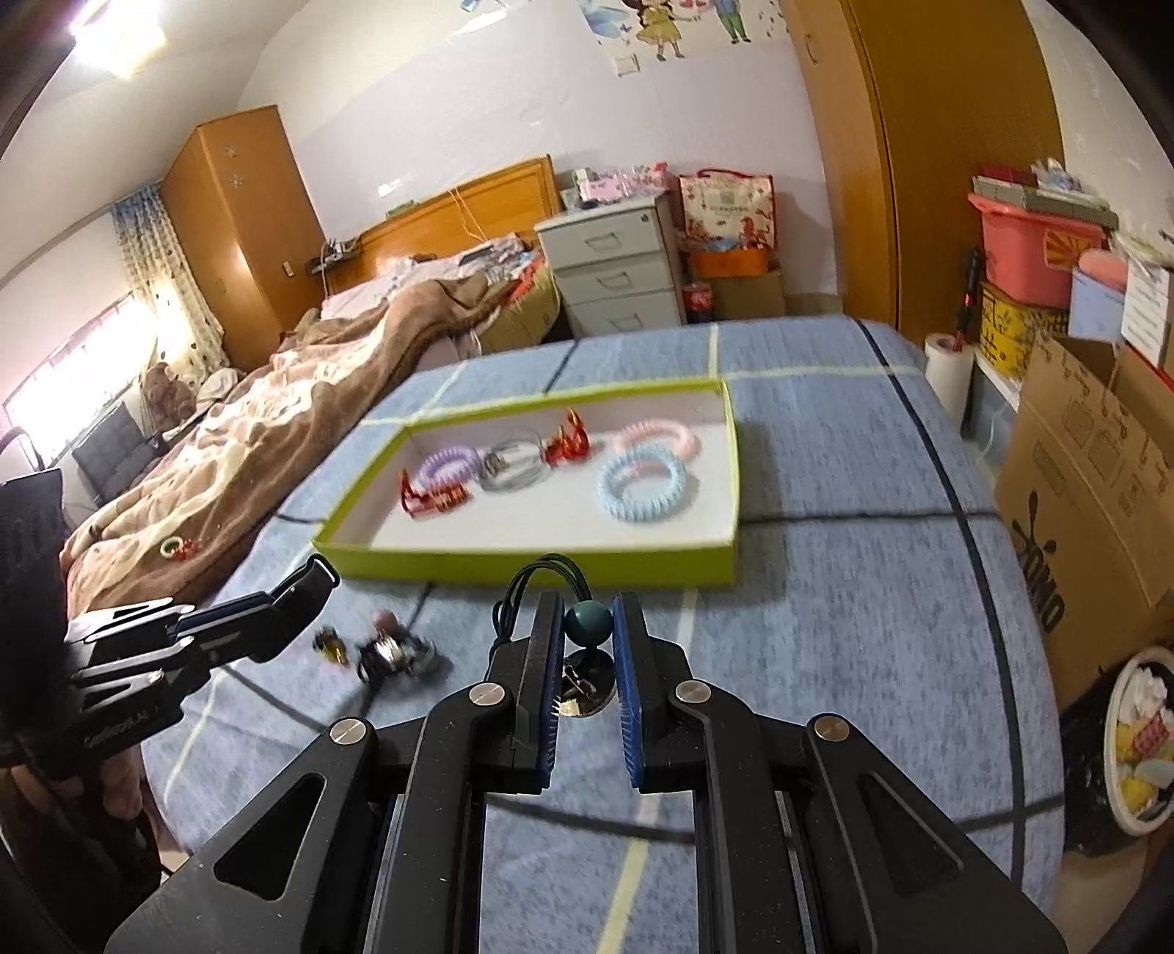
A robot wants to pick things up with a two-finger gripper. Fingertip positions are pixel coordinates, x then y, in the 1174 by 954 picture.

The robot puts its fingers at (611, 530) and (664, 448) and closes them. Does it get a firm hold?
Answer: Yes

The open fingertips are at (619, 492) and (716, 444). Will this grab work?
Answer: No

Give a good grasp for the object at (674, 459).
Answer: [[590, 513], [690, 459]]

